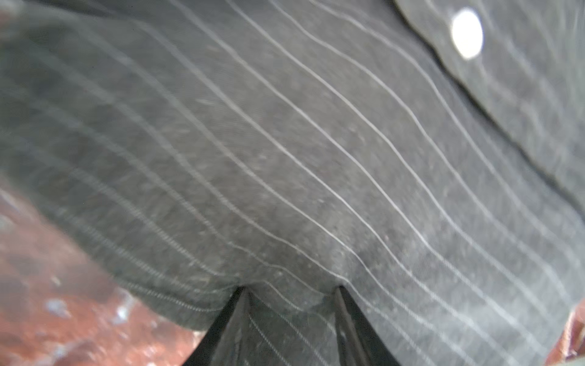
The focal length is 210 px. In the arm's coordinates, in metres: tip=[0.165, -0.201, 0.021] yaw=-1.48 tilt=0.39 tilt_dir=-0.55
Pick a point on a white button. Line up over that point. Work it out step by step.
White button: at (467, 33)
Spot straight below the gripper: (288, 296)
Gap right in the picture ≈ 0.077 m
Gap up in the picture ≈ 0.109 m
Picture right, in the arm's axes = (cos(yaw), sin(yaw)) = (cos(-1.48), sin(-1.48)) = (0.091, -0.996)
Picture up, in the arm's axes = (-sin(yaw), cos(yaw)) = (0.996, 0.091)
Move = gap right × picture right + gap up × picture up = 0.077 × (0.091, -0.996) + 0.109 × (0.996, 0.091) = (0.116, -0.067) m
Target = tip + move = (0.165, -0.201) + (0.116, -0.067) = (0.281, -0.268) m
Distance to move = √(0.116² + (-0.067)²) = 0.134 m
Lined up before moving (within 0.02 m)? 0.134 ≥ 0.02, so no
